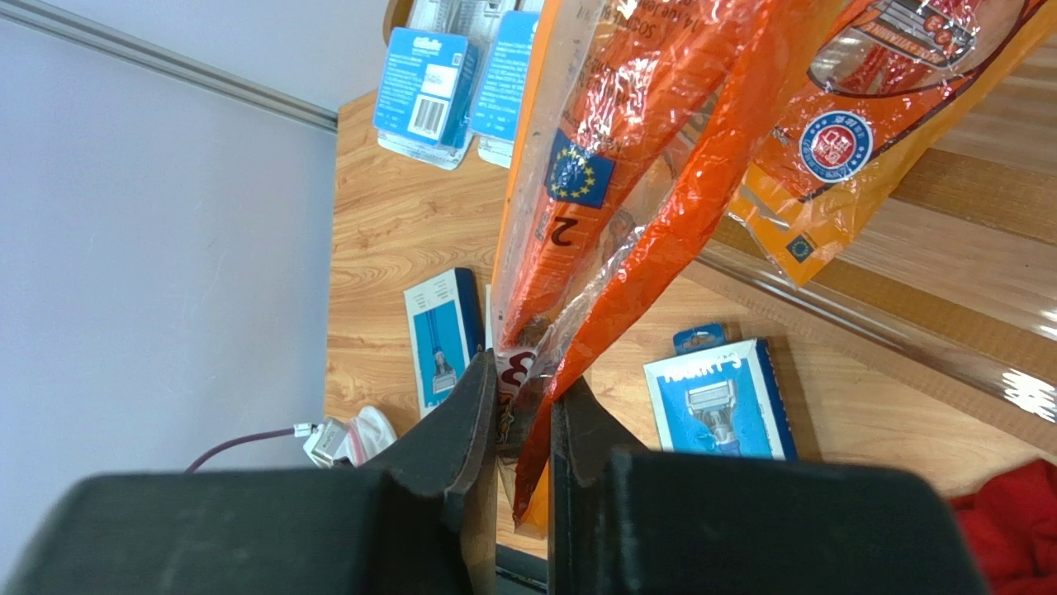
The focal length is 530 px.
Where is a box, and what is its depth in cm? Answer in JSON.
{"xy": [713, 389], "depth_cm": 49.3}
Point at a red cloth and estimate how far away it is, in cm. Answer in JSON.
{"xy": [1007, 515], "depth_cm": 36.6}
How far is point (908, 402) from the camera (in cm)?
42.3
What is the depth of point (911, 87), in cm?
17.6
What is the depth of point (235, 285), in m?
0.919
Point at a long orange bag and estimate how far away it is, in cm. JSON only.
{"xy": [680, 48], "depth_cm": 7.8}
